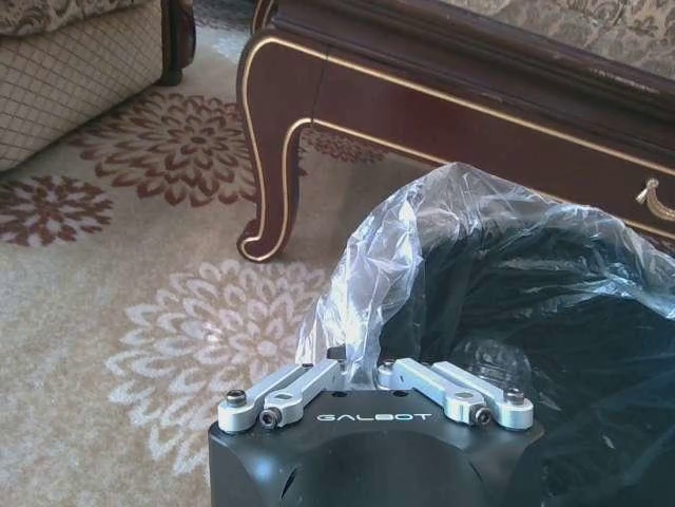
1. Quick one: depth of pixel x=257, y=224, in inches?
30.4 in.
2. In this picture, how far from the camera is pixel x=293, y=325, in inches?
28.5 in.
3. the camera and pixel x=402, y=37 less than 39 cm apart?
No.
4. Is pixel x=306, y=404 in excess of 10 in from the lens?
No.
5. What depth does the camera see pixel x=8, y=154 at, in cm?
74.9 cm.
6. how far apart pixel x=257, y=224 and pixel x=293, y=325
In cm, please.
20.1 cm.
